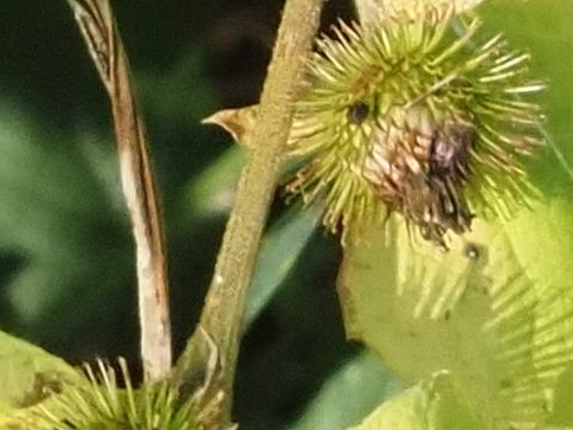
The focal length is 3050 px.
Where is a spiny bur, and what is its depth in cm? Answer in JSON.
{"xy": [413, 127], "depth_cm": 26.8}
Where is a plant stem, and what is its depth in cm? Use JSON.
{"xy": [287, 58], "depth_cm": 28.0}
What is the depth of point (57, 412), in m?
0.274
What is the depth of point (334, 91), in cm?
27.8
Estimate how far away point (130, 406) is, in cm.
27.5
